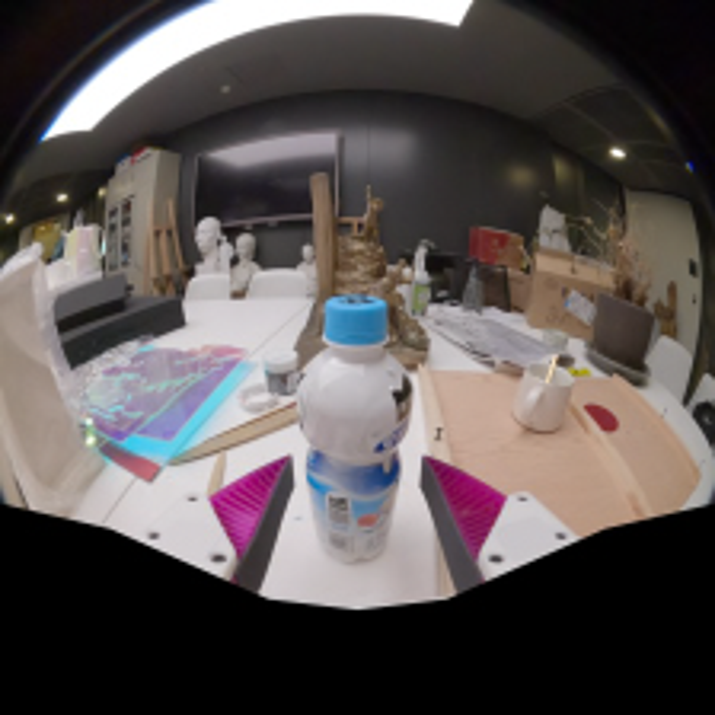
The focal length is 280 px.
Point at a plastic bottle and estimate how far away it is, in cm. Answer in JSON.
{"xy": [352, 397], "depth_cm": 12.1}
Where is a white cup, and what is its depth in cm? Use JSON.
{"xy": [541, 406], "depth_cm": 32.2}
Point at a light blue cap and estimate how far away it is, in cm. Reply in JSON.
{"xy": [349, 317], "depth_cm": 11.8}
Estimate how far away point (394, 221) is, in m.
2.281
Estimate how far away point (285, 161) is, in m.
2.007
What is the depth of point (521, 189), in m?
2.044
